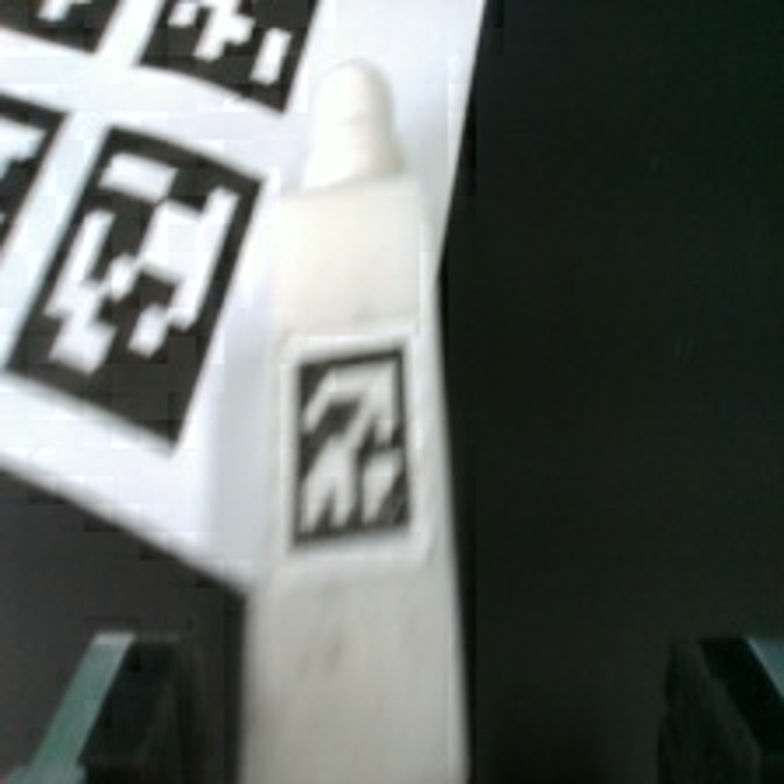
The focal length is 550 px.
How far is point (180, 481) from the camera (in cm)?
12.4
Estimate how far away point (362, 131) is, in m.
0.123
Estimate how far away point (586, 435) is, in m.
0.125
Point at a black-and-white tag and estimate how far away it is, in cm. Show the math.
Position in the image: (124, 316)
Endpoints: (62, 248), (218, 311)
Size in pixels = sqrt((218 - 62)**2 + (311 - 248)**2) = 168 px
Real size ~ 4.5 cm
Distance from the camera = focal length * real size / size in pixels = 550 * 4.5 / 168 = 14.7 cm
